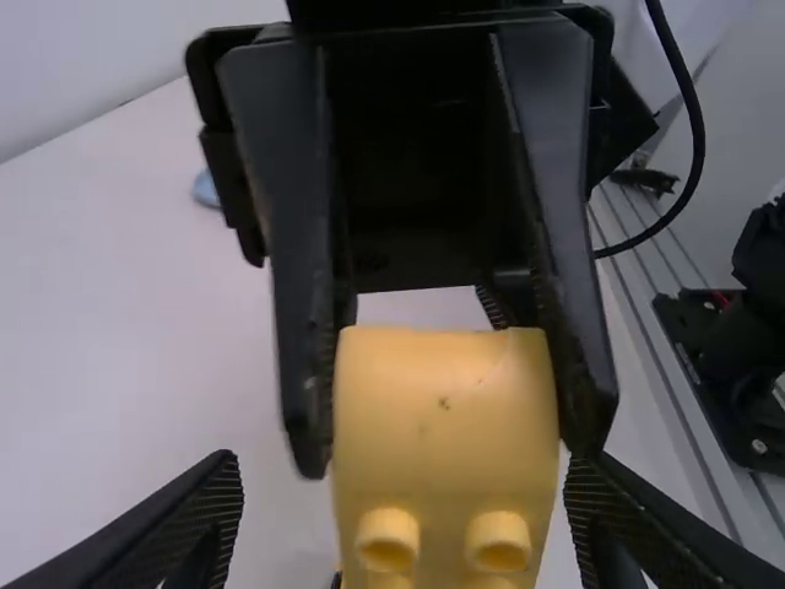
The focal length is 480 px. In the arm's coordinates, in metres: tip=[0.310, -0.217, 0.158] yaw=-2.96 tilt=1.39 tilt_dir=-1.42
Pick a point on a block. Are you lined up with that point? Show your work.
Block: pixel (444, 425)
Going straight down, the gripper lands at: (405, 473)
Error right in the image: about -0.002 m
Error up in the image: about -0.014 m (measured parallel to the ground, though from here the point appears above the landing spot)
Image right, in the arm's axes = (cos(yaw), sin(yaw)) = (cos(-2.96), sin(-2.96)) = (-0.984, -0.181)
Image up, in the arm's axes = (-sin(yaw), cos(yaw)) = (0.181, -0.984)
Move = error right * image right + error up * image up = -0.002 * (-0.984, -0.181) + (-0.014) * (0.181, -0.984) = (-0.001, 0.014) m
Target = tip + move = (0.310, -0.217) + (-0.001, 0.014) = (0.309, -0.203) m
Length of the move = sqrt((-0.001)^2 + 0.014^2) = 0.014 m
Lined up (within 0.02 m)? 0.014 < 0.02, so yes
